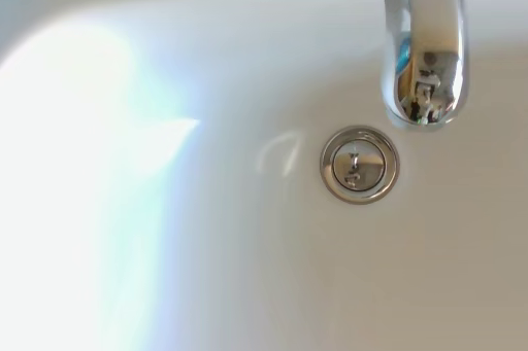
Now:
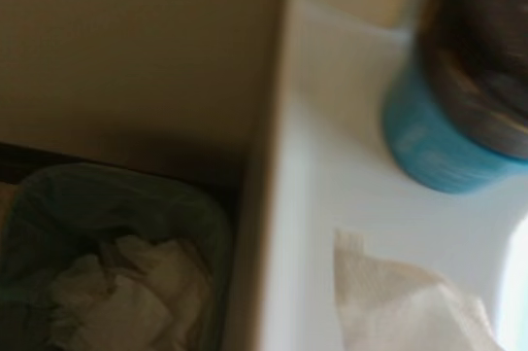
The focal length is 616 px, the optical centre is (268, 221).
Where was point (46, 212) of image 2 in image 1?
out of view
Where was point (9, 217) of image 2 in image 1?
out of view
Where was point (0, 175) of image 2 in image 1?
out of view
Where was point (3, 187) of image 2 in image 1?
out of view
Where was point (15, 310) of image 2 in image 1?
out of view
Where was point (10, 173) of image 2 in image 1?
out of view
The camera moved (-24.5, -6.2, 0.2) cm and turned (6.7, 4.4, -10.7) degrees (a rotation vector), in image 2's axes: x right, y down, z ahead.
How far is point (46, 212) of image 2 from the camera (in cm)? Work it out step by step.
Same point in image 1: out of view, so can't triangulate
Depth ≈ 83.1 cm
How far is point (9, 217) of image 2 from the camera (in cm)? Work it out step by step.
Same point in image 1: out of view, so can't triangulate
Depth ≈ 76.9 cm
